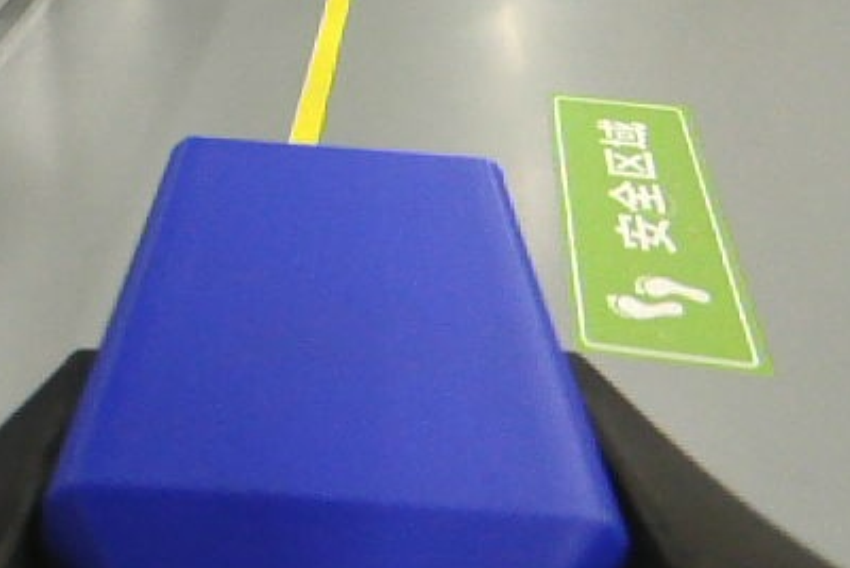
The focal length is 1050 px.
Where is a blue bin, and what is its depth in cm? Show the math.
Position in the image: (328, 496)
Edge pixels: (73, 425), (587, 425)
Size in the image = 587 - 73 = 514 px
Physical size ≈ 4.6 cm
Depth = focal length · physical size / size in the image = 1050 · 4.6 / 514 = 9.4 cm
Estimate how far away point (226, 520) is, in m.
0.087
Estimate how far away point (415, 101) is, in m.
2.144
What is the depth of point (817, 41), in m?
2.471
